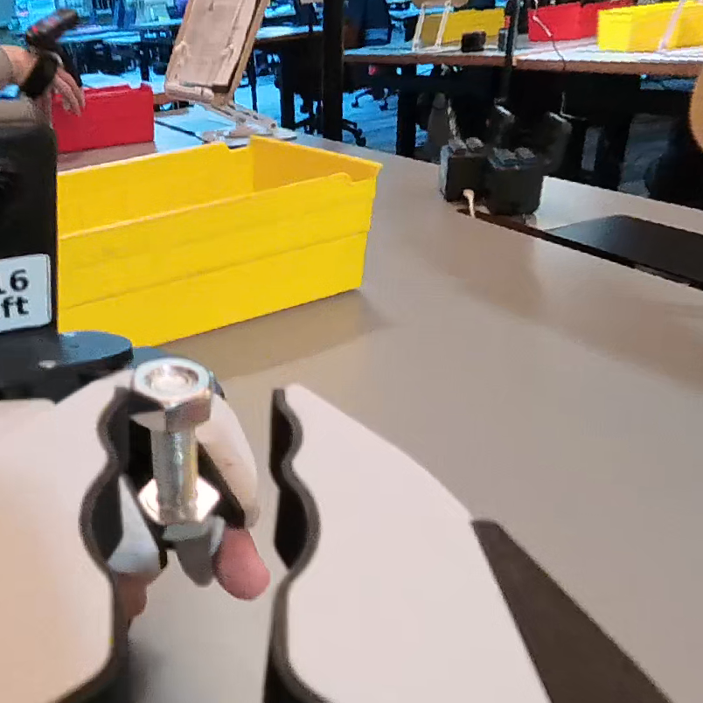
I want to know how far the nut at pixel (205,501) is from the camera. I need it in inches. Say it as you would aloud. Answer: Six inches
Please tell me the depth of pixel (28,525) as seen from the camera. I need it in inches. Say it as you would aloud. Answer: Three inches
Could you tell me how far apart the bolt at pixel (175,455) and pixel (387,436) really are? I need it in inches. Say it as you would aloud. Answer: Eleven inches
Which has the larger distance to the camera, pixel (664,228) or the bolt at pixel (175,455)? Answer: Pixel (664,228)
